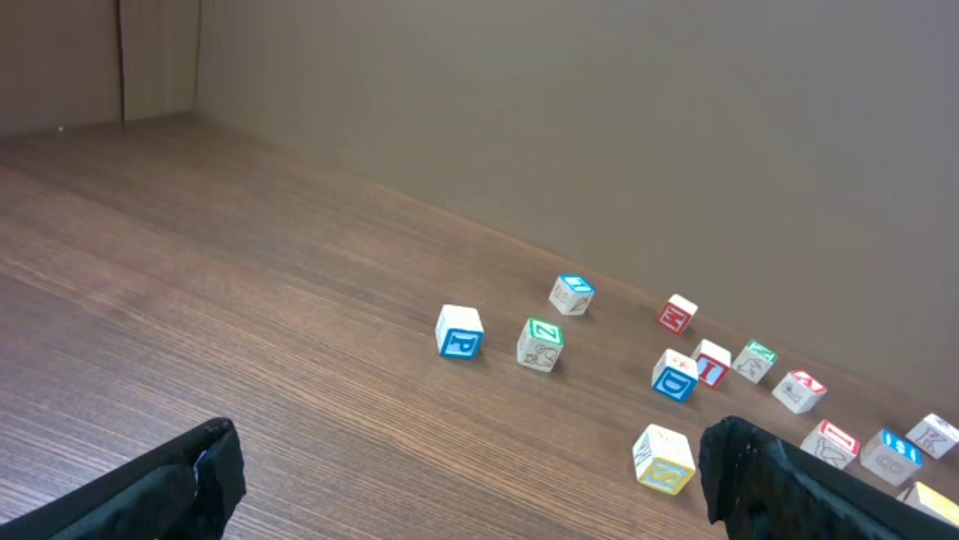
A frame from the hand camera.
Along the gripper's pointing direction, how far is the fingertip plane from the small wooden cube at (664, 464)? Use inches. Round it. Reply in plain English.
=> The approach-axis offset between the TCP and the small wooden cube at (664, 464) is 7 in.
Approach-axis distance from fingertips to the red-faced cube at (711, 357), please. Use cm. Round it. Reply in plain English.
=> The forward offset of the red-faced cube at (711, 357) from the gripper's fingertips along the approach axis is 31 cm.
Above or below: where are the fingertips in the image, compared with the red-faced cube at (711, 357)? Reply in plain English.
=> The fingertips appear below the red-faced cube at (711, 357) in the image.
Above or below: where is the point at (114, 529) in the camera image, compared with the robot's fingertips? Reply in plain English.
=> In the camera image, the point at (114, 529) is below the robot's fingertips.
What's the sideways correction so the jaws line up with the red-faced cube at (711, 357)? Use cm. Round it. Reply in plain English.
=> Measured sideways from the fingers, the position of the red-faced cube at (711, 357) is 22 cm right.
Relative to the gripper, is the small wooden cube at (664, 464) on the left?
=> no
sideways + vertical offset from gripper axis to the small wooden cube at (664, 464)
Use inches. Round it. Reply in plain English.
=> The sideways and vertical offset from the gripper's axis to the small wooden cube at (664, 464) is 5 in right and 8 in down.
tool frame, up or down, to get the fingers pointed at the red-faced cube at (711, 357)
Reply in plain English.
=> In the tool frame, pointing straight at the red-faced cube at (711, 357) requires the gripper to move down.
